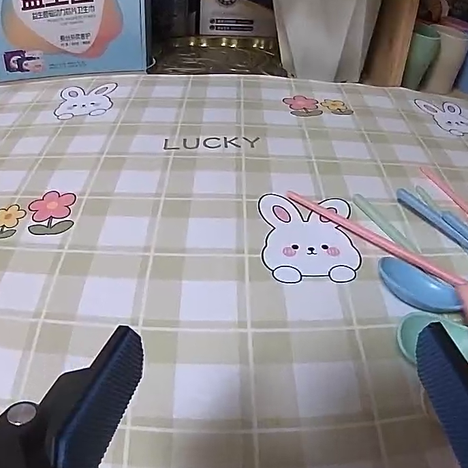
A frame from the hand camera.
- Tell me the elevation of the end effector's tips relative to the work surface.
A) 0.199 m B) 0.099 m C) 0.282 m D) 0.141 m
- B
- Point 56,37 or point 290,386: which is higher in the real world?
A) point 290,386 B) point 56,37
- B
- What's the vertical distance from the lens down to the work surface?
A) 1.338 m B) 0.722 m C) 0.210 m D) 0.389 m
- C
